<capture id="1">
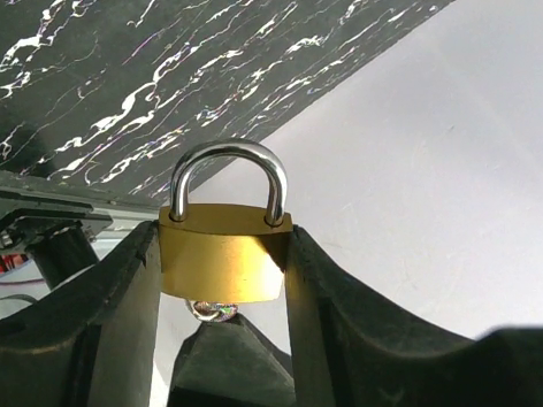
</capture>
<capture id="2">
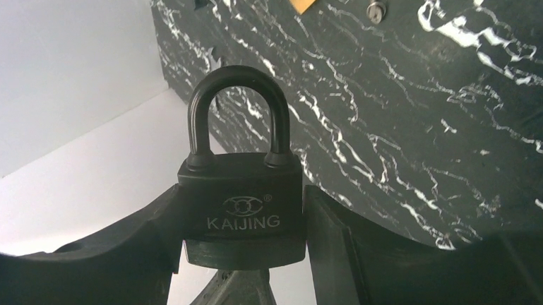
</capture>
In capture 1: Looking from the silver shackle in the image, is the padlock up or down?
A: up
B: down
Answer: B
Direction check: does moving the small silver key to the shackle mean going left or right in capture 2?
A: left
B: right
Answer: A
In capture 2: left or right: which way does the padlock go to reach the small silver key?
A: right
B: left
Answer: A
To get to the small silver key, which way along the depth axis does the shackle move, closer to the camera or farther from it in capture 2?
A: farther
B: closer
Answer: A
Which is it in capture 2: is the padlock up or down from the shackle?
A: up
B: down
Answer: B
